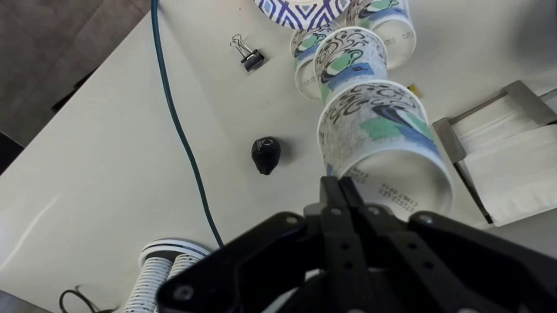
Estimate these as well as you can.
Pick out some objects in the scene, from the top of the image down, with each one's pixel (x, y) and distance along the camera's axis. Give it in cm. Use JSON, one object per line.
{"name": "black binder clip", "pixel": [252, 59], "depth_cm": 50.4}
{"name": "small black plastic object", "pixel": [266, 151], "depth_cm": 58.1}

